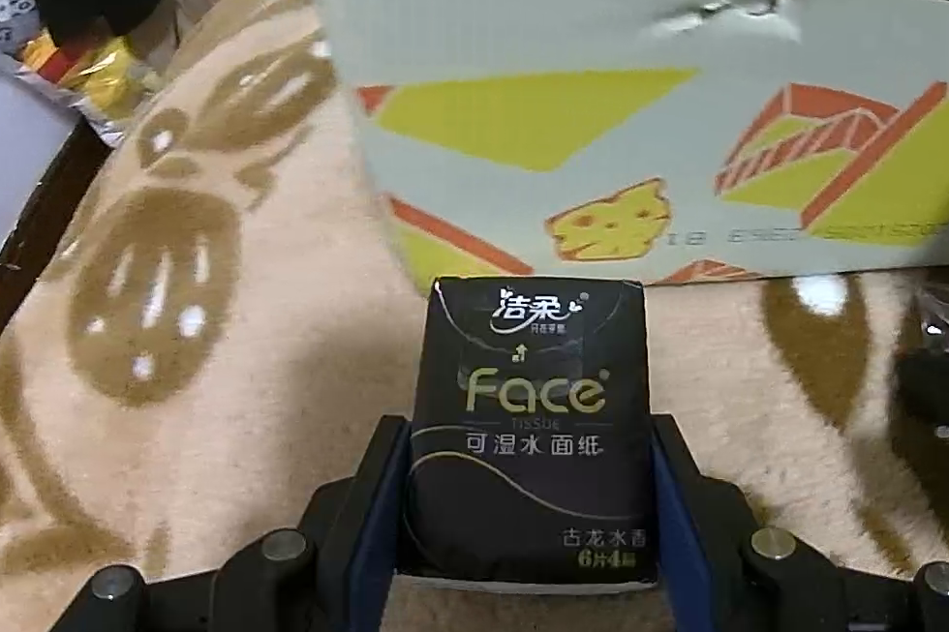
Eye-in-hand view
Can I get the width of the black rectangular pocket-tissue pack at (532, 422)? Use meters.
0.044

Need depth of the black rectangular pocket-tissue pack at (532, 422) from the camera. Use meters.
0.108

